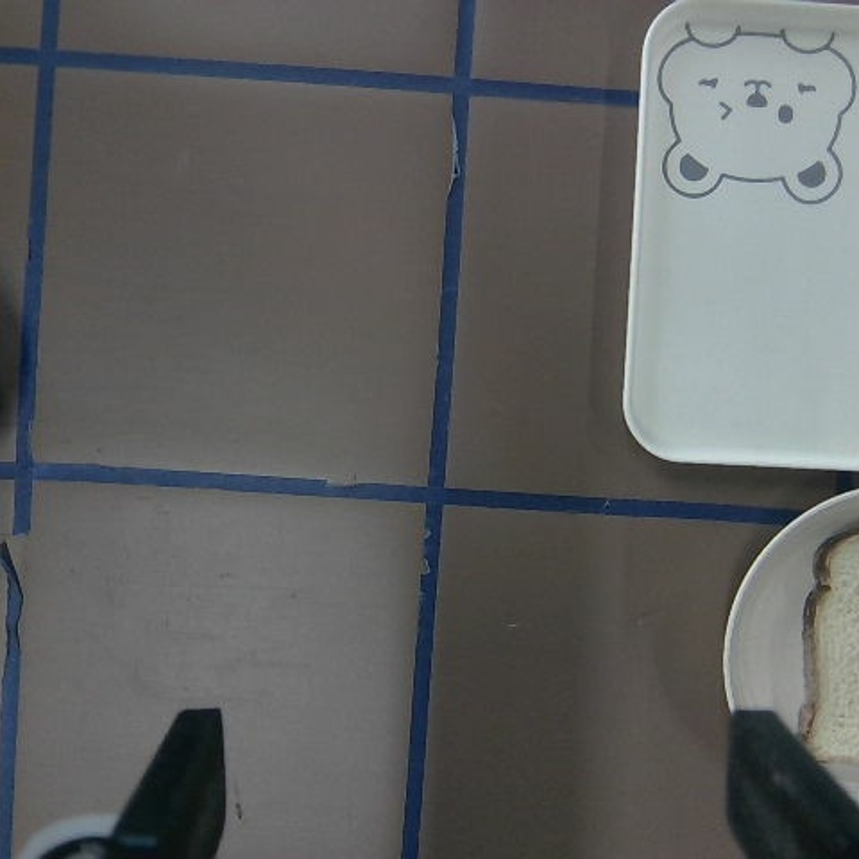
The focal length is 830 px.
If we only count the gripper's forward direction, how far is the plate at (765,621) from the fingertips?
(A) 0.316 m (B) 0.040 m (C) 0.080 m (D) 0.159 m
Answer: A
Is the plate at (765,621) to your left, gripper-wise?
(A) No (B) Yes
Answer: A
